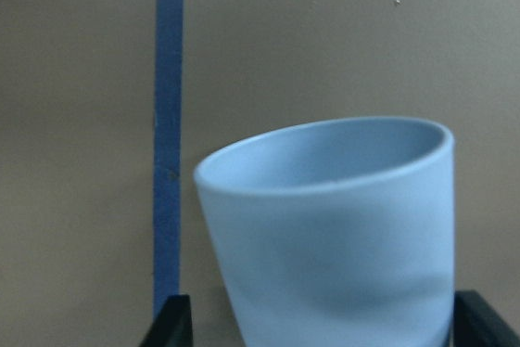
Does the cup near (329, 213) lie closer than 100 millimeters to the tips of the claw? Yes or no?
yes
